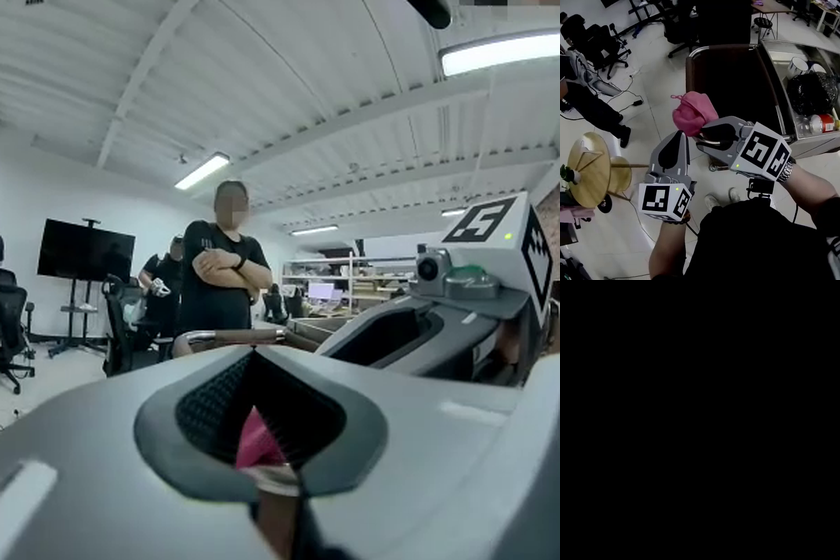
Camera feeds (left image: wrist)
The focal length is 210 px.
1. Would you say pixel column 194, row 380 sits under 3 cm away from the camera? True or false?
false
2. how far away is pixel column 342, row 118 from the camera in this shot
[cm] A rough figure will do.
Pixel column 342, row 118 has a depth from the camera of 205 cm.
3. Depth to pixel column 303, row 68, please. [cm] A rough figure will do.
From the lens, pixel column 303, row 68 is about 141 cm away.
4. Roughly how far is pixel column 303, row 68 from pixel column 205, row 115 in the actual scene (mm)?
A straight line from pixel column 303, row 68 to pixel column 205, row 115 would be 1299 mm long.
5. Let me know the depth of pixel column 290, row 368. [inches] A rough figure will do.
The distance between the lens and pixel column 290, row 368 is 3 in.
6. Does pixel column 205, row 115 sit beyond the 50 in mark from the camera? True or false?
true
